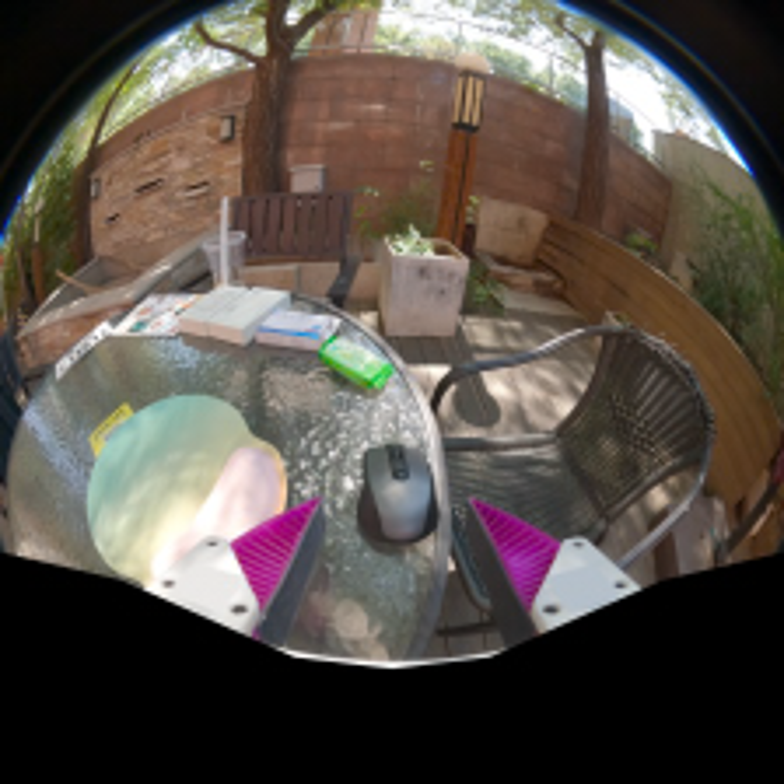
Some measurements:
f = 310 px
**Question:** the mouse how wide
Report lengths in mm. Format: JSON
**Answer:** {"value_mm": 54}

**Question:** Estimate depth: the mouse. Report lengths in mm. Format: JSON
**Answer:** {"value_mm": 218}

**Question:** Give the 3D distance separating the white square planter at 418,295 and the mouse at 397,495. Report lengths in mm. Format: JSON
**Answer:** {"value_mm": 1526}

